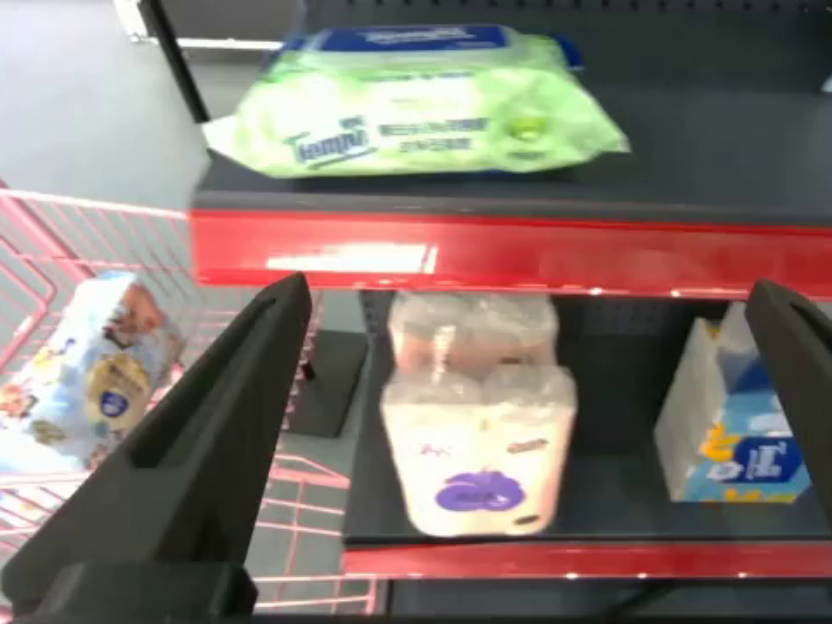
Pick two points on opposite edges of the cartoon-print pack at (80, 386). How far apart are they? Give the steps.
Physical span ≈ 21.1 cm
Edges: (7, 472), (155, 298)
Span in pixels = √((155 − 7)² + (472 − 298)²) = 228 px
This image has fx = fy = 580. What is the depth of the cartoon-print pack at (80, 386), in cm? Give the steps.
Distance = focal length × physical span / span in pixels = 580 × 21.1 / 228 = 53.7 cm
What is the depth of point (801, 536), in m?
0.607
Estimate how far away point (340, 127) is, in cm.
26.1
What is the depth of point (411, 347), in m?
0.524
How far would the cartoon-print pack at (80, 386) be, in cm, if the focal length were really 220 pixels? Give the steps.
Distance = focal length × physical span / span in pixels = 220 × 21.1 / 228 = 20.4 cm
